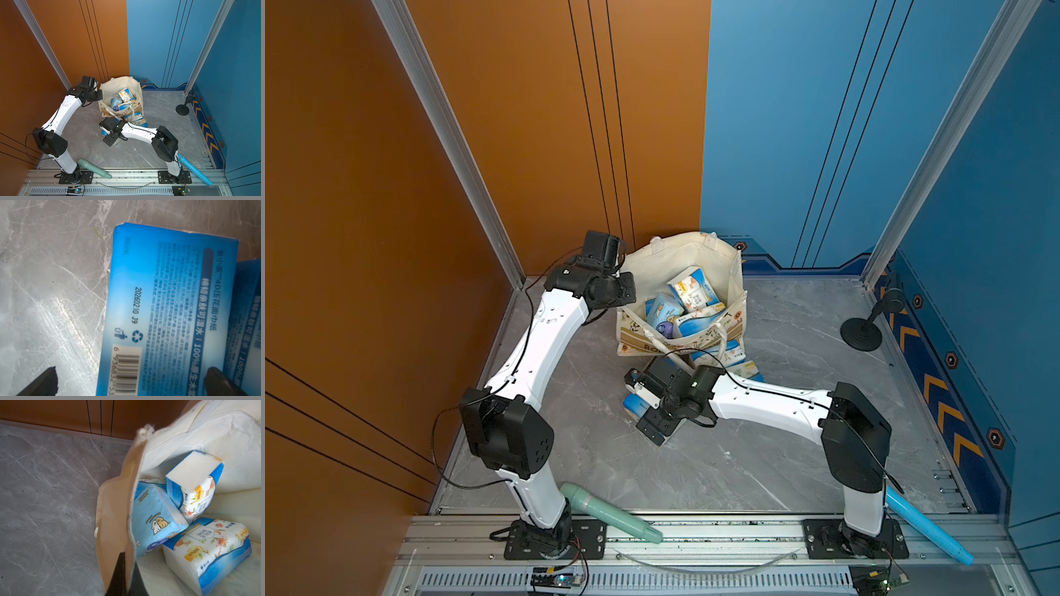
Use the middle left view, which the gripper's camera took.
[INFO] wrist-cam end effector alignment to the blue tissue pack seen at x=166, y=321: right: 2.1 cm and up: 2.8 cm
[INFO] tool tip to the blue tissue pack seen at x=166, y=321 along axis: 1.5 cm
